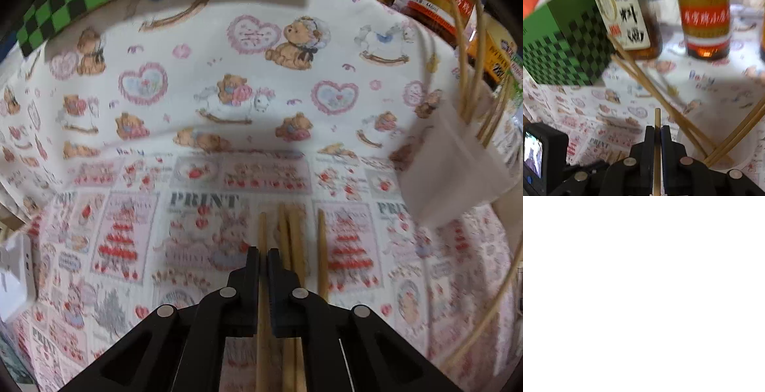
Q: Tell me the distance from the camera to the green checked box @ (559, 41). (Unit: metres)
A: Estimated at 0.166 metres.
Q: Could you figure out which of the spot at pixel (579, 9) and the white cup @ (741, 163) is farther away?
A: The spot at pixel (579, 9) lies farther out.
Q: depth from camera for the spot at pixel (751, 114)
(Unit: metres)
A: It's roughly 0.154 metres from the lens.
